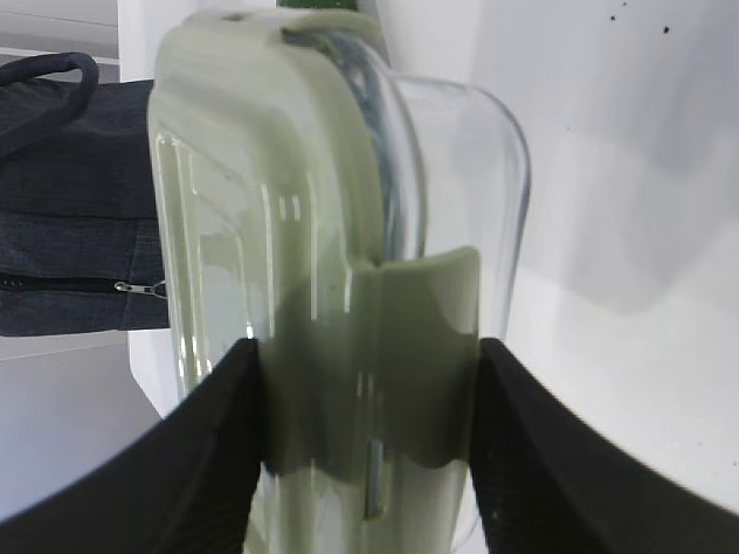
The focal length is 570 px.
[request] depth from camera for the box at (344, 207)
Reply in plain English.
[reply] Relative to the camera, the box at (344, 207) sits at a depth of 8.5cm.
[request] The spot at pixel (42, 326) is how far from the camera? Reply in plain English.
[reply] In this image, the depth of the spot at pixel (42, 326) is roughly 40.2cm.
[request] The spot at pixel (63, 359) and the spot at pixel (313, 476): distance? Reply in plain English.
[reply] Going straight from the spot at pixel (63, 359) to the spot at pixel (313, 476) covers 153.3cm.
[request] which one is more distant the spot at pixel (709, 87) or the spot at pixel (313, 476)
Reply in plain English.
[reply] Ranking the spot at pixel (709, 87) and the spot at pixel (313, 476) by depth, the farther comes out as the spot at pixel (709, 87).
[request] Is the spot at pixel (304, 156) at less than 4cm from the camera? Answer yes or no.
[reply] no
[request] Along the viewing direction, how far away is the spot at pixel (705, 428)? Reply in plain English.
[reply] Looking through the camera, the spot at pixel (705, 428) is about 17.0cm away.
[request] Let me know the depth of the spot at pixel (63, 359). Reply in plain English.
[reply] The camera sees the spot at pixel (63, 359) at a depth of 143.3cm.
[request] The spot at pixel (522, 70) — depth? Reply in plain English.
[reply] Relative to the camera, the spot at pixel (522, 70) sits at a depth of 21.4cm.
